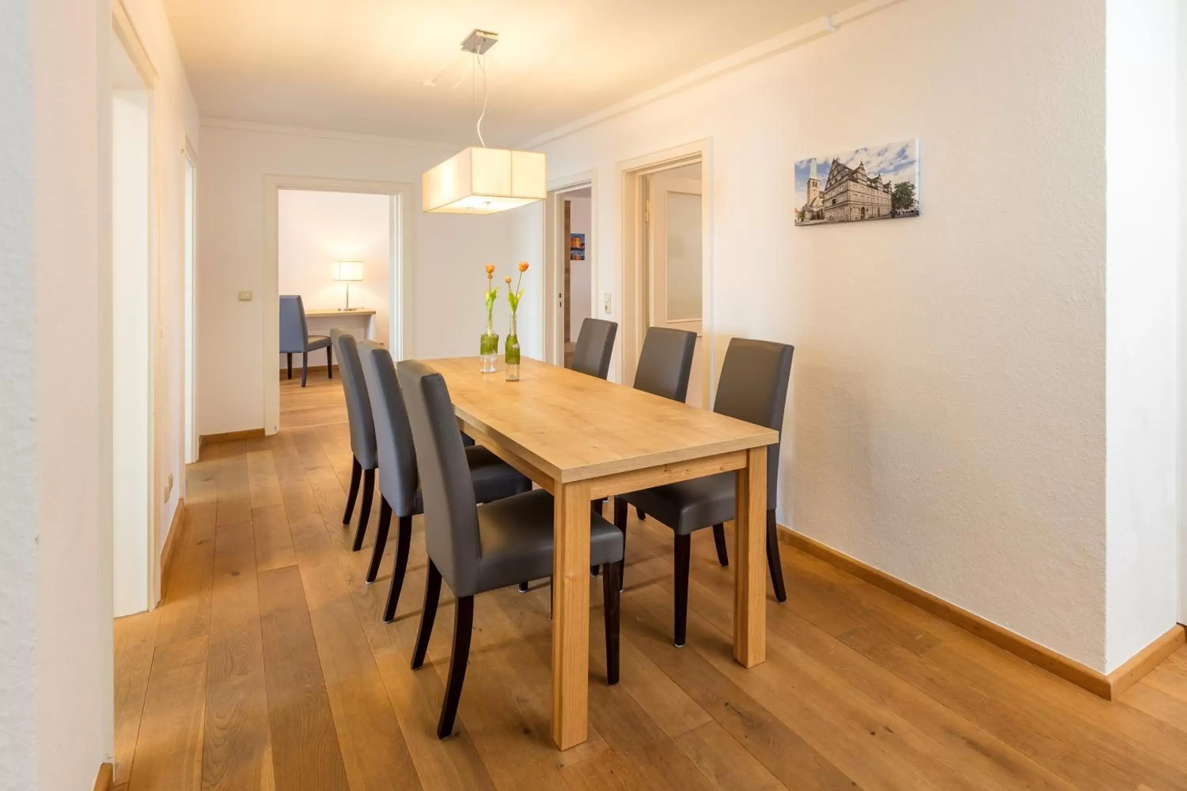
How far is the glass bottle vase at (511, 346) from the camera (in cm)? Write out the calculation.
Opposite edges: (512, 313), (512, 381)
True size: about 32.7 cm
Apparent size = 381 - 313 = 68 px
Focal length: about 660 px
Distance = focal length * true size / apparent size = 660 * 32.7 / 68 = 317.4 cm
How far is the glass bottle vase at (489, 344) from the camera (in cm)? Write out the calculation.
Opposite edges: (489, 315), (489, 372)
True size: about 28.3 cm
Apparent size = 372 - 315 = 57 px
Distance = focal length * true size / apparent size = 660 * 28.3 / 57 = 327.7 cm
